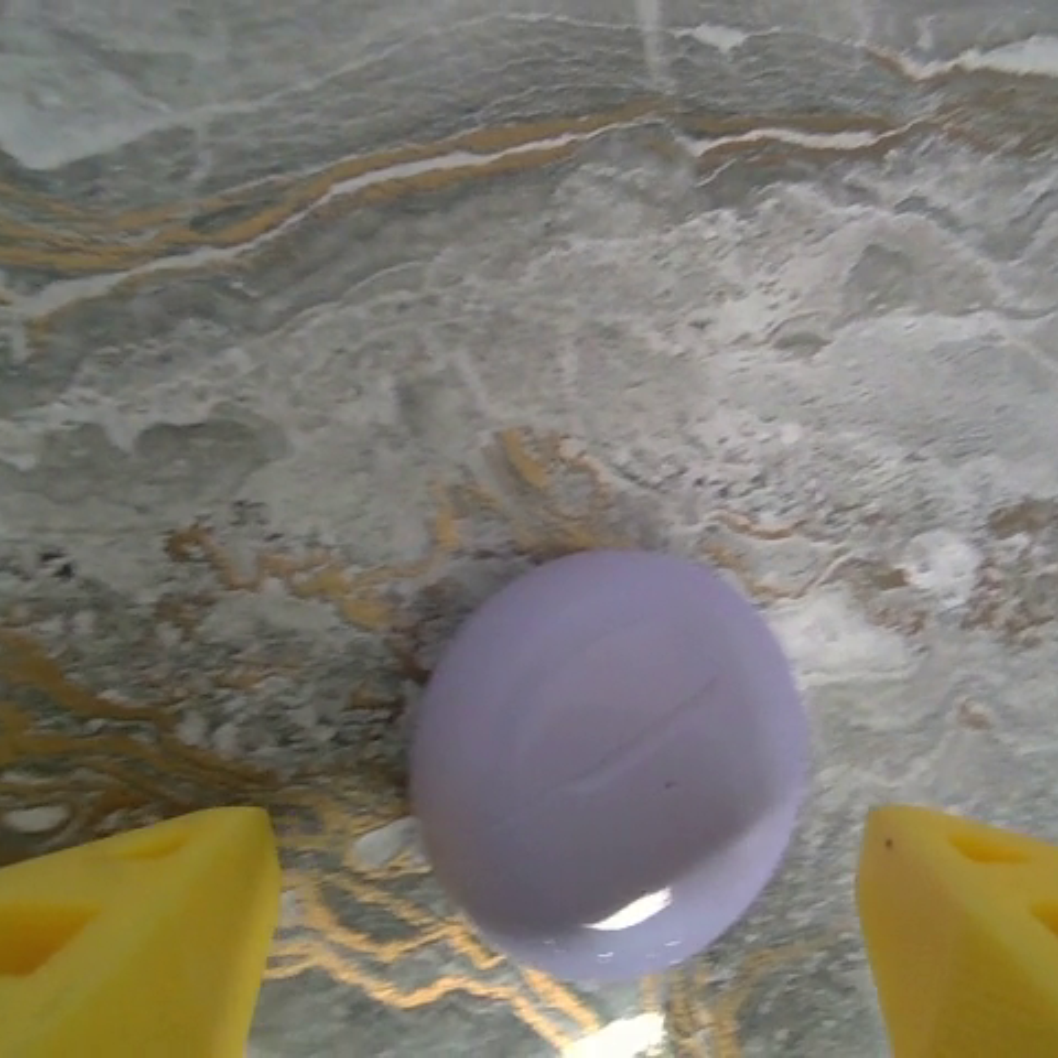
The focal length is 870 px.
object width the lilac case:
5 centimetres
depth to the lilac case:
9 centimetres
